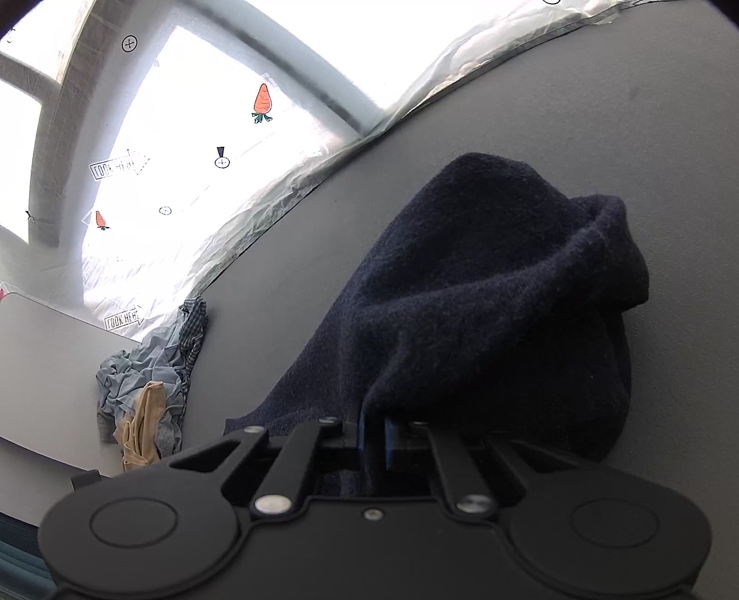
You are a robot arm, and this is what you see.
1. Not the pixel distance, the real one: how far is the point at column 190, row 390 from the point at column 83, row 314? Reply in plain English.
It comes to 46.8 centimeters.
2. Camera distance of the point at column 190, row 390? Reply in plain English.
Roughly 61.1 centimeters from the viewpoint.
3. Which is nearer to us in this shot, the point at column 462, row 340 or the point at column 259, row 189? Reply in plain English.
Closer: the point at column 462, row 340
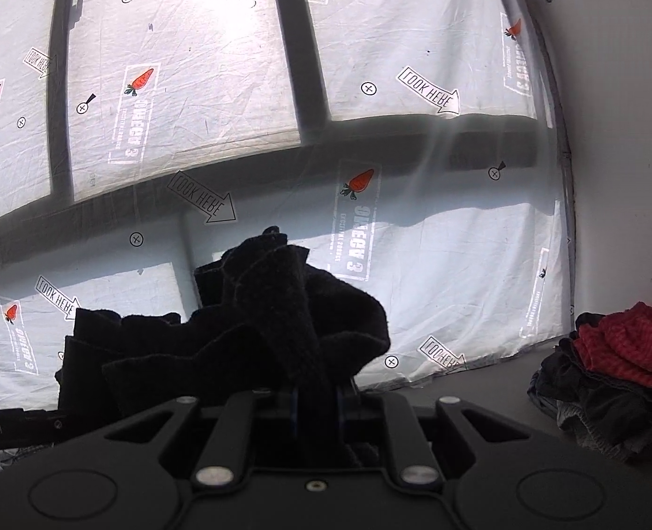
4. Not the pixel distance, the real one: how far is the point at column 526, row 329 from the point at column 376, row 270? Reply in plain English.
It comes to 41.2 centimeters.
5. Camera distance of the point at column 376, row 270? Reply in plain English.
Roughly 66.4 centimeters from the viewpoint.
6. Which is nearer to us in this shot, the point at column 266, row 160 or the point at column 413, row 433? Reply in plain English.
Closer: the point at column 413, row 433
